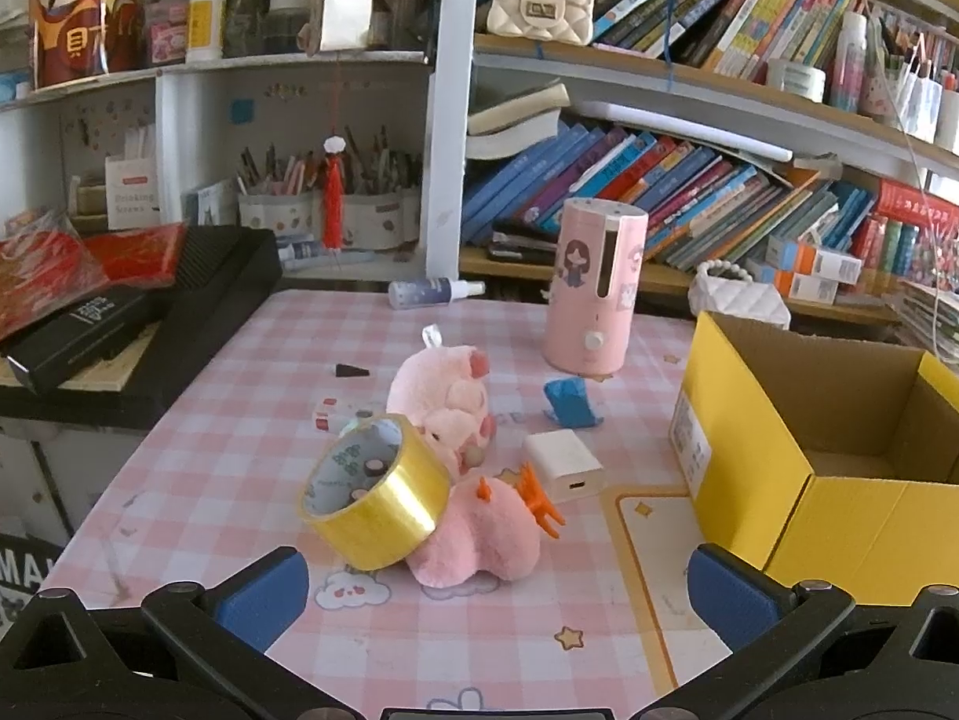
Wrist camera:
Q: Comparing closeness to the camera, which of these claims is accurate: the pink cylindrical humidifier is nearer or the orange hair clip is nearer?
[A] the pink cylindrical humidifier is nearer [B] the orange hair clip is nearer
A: [B]
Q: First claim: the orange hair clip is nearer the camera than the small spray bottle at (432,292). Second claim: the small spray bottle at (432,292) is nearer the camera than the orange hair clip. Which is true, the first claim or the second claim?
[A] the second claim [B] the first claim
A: [B]
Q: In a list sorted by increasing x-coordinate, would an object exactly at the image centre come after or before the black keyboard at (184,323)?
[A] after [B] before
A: [A]
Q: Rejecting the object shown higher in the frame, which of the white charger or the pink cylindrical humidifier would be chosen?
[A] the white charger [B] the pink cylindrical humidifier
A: [A]
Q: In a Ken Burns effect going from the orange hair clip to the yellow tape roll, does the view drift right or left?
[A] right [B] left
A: [B]
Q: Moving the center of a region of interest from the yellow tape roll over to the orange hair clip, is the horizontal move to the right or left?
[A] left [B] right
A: [B]
